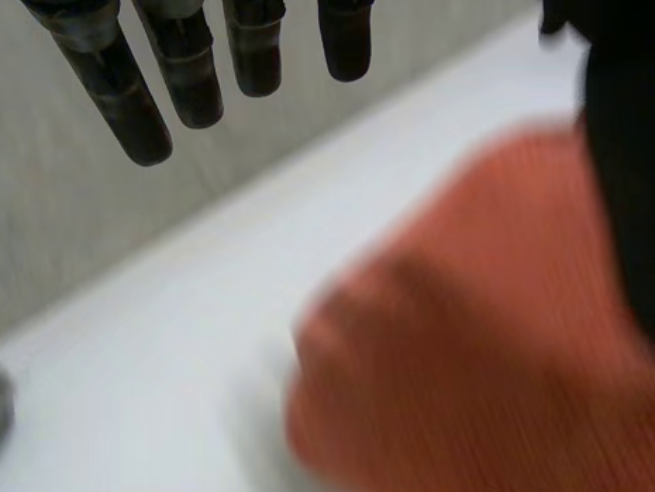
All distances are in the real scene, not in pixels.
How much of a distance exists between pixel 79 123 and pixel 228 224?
207 millimetres

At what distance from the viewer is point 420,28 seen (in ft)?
2.489

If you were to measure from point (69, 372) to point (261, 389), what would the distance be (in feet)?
0.700

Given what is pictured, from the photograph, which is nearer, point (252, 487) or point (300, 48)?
point (252, 487)

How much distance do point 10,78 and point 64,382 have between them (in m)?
0.347

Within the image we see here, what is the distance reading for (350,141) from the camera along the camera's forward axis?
641 millimetres

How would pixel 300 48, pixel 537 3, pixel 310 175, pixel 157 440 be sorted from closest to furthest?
pixel 157 440 → pixel 310 175 → pixel 300 48 → pixel 537 3

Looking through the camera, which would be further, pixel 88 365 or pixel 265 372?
pixel 88 365

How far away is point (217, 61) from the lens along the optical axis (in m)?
0.661

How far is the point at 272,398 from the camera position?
26.8cm

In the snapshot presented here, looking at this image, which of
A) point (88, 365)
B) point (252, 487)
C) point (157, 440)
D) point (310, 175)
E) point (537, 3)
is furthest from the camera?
point (537, 3)

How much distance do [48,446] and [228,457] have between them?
0.154 meters

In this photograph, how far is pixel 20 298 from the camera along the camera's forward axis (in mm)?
629

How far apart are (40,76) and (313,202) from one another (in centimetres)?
32.9

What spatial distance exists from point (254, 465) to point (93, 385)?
0.193 meters

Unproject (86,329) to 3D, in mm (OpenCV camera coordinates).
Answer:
(-211, 74, 495)

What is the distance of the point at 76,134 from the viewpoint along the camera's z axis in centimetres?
62.1

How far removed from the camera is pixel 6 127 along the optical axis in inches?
23.43

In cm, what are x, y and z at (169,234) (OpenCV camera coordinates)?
(-18.6, -1.2, 67.0)

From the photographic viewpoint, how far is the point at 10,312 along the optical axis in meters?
0.627

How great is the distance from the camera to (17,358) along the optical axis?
0.523m

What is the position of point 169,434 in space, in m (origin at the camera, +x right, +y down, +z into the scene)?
(-0.081, 0.097, 0.282)

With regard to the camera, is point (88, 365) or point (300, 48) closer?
point (88, 365)
